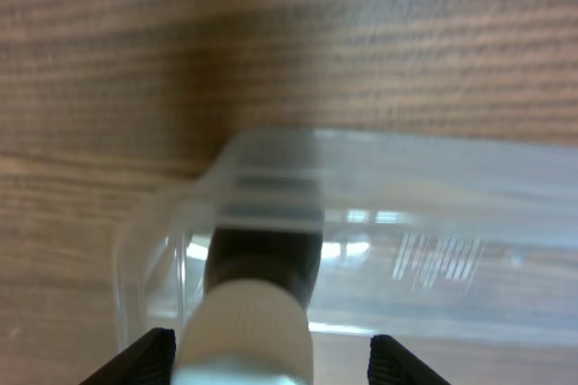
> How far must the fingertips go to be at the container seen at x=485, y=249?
148 mm
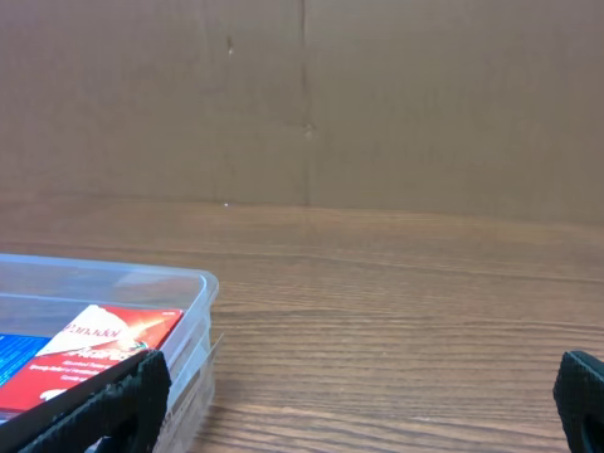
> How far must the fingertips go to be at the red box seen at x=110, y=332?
232 mm
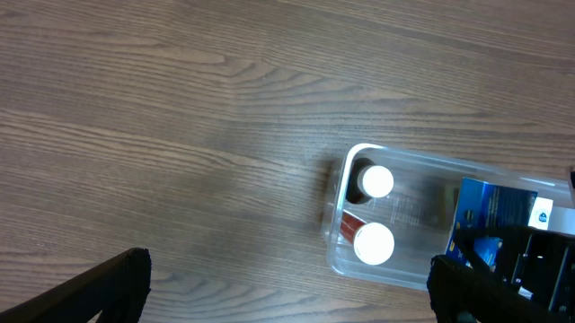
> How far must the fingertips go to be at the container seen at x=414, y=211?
342 mm
